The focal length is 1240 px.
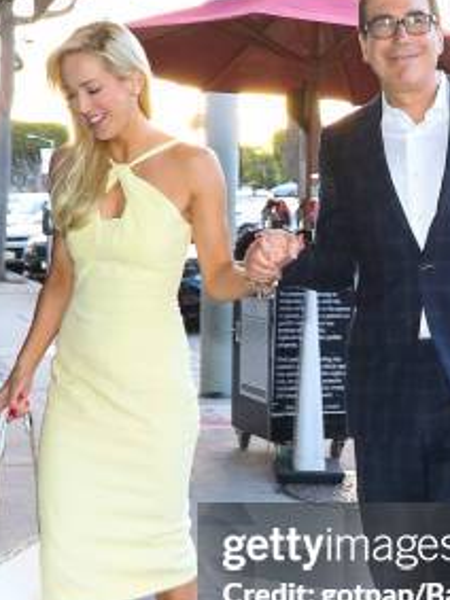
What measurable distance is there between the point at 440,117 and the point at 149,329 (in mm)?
857

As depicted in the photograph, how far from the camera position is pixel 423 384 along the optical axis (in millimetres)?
2863

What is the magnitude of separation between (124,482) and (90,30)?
110 centimetres

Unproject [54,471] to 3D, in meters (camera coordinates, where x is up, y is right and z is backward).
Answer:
(-0.42, -0.42, -3.02)

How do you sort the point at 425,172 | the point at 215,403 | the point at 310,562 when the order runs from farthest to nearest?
1. the point at 215,403
2. the point at 310,562
3. the point at 425,172

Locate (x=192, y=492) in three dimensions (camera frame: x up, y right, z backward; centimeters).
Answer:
(-99, -17, -634)

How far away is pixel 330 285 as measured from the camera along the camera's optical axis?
318cm

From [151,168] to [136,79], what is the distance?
0.73ft

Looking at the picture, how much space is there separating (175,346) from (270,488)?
353cm

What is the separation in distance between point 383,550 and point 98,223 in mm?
1076

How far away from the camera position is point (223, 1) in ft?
22.0

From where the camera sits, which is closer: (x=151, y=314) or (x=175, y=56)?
(x=151, y=314)

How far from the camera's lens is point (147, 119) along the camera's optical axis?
3.18 metres

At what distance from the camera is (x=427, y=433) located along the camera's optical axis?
2868 millimetres

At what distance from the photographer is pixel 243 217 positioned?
26307 millimetres

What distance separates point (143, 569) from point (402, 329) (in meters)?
0.88

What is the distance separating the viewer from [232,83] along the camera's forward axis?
24.9 ft

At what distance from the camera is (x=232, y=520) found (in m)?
5.89

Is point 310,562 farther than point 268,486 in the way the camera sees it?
No

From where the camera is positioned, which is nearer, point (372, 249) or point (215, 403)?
point (372, 249)

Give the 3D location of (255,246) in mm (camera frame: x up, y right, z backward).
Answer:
(125, 73, -2954)

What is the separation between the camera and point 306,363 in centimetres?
658

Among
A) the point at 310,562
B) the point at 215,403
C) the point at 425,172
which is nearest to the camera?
the point at 425,172
